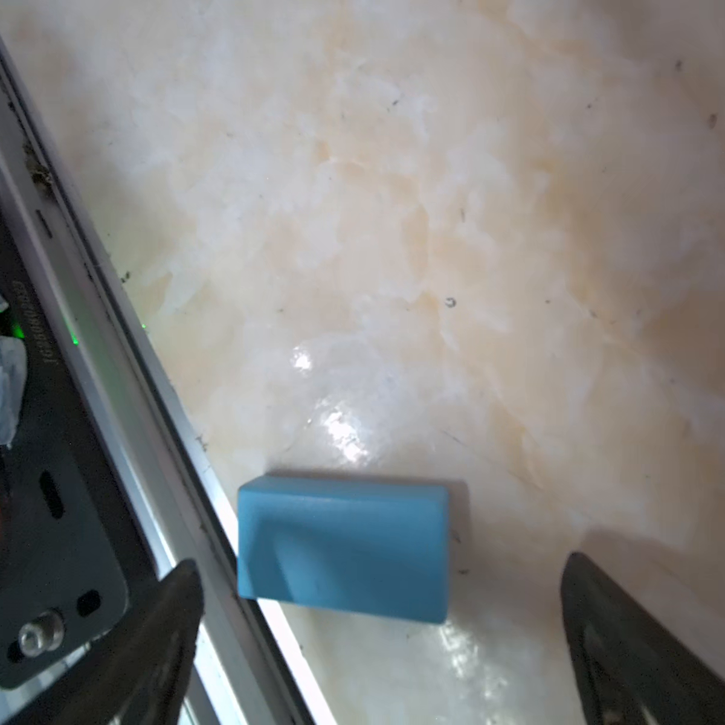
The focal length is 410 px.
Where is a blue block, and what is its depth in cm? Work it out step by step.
Pixel: (344, 545)
Edges: (239, 543), (448, 555)
Size in pixels = √((448 − 239)² + (555 − 543)²) = 209 px
Real size ≈ 5.7 cm
Depth = focal length × real size ÷ size in pixels = 410 × 5.7 ÷ 209 = 11.2 cm
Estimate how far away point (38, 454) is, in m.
0.138
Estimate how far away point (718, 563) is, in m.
0.096
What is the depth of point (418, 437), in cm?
11.6
